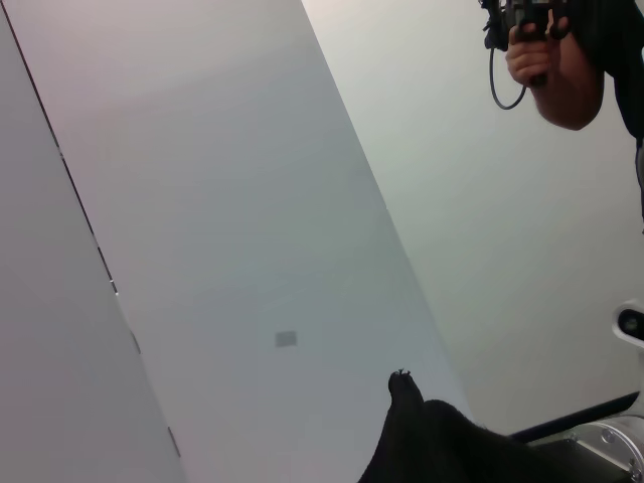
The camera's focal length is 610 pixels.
Query: Guess how far pixel x=345, y=197 is from the lens. Measure in meters. Return JSON.
Result: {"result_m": 0.91}
Query: Find the distance between pixel x=390, y=196 and the camera. Measure in meters. Return JSON.
Result: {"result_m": 1.83}
Query: Is pixel x=567, y=342 nearer to the camera than pixel x=271, y=313, or the other way round? Return JSON.
Result: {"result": "pixel x=271, y=313"}
Query: Camera distance of pixel x=541, y=234? Measure in meters. Return JSON.
Result: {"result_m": 1.79}
Query: What's the camera's distance to pixel x=145, y=101? Measure in meters. Return JSON.
Result: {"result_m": 0.93}
Query: Depth estimate for pixel x=448, y=14, please. Measure in meters. Return JSON.
Result: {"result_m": 1.82}
